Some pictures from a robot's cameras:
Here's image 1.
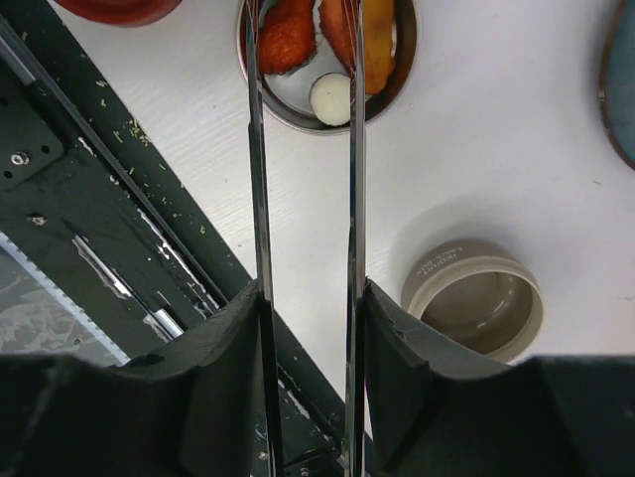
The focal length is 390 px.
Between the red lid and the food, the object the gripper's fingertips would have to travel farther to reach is the red lid.
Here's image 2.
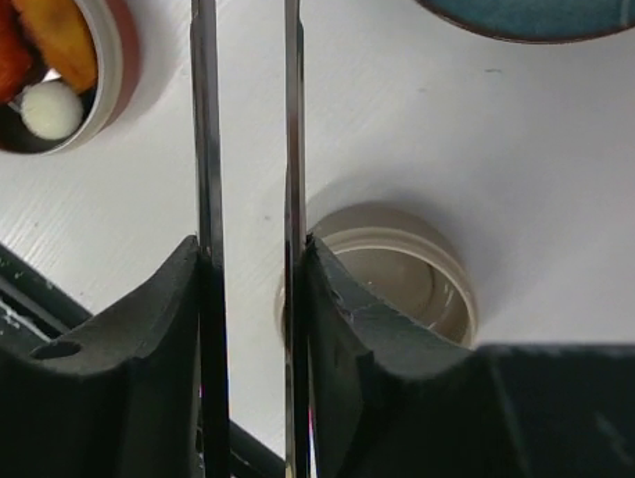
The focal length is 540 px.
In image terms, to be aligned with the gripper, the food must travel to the right.
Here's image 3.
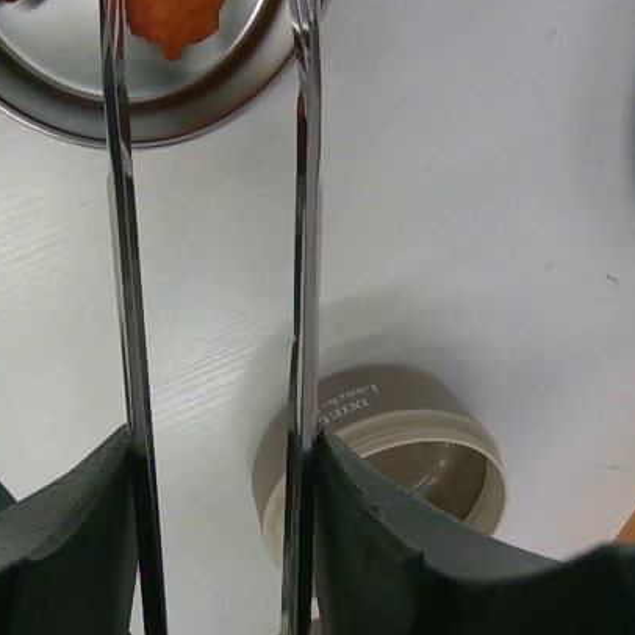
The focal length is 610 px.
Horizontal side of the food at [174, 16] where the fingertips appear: right
